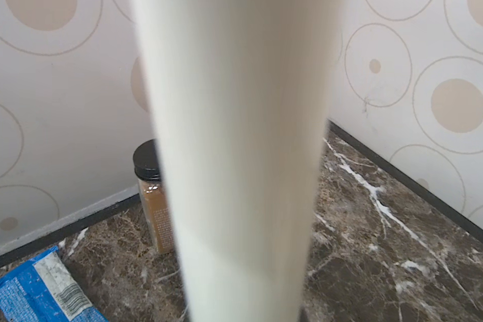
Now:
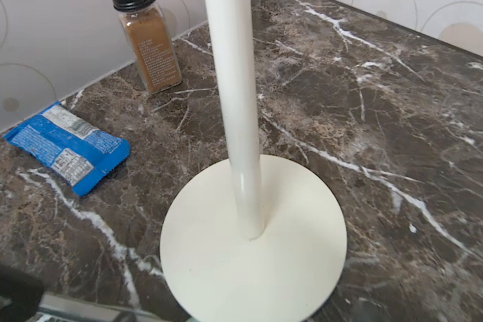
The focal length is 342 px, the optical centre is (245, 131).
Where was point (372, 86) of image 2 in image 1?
[413, 302]
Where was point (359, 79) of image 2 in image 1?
[399, 287]
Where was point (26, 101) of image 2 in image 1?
[25, 220]
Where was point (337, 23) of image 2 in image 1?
[374, 191]
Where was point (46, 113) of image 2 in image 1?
[39, 263]
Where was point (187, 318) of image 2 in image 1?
out of view
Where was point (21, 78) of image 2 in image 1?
[25, 199]
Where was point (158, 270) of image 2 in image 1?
out of view
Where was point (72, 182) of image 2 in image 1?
out of view
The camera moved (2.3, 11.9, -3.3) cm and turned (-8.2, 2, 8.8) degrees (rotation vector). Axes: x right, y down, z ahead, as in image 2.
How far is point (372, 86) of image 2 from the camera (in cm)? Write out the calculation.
Same point in image 1: (413, 302)
Lens distortion: small, but non-square pixels can throw off triangulation
Depth by eye: about 36.2 cm
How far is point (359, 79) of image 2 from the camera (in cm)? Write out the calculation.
Same point in image 1: (399, 287)
Lens distortion: small, but non-square pixels can throw off triangulation
Depth by eye: about 37.2 cm
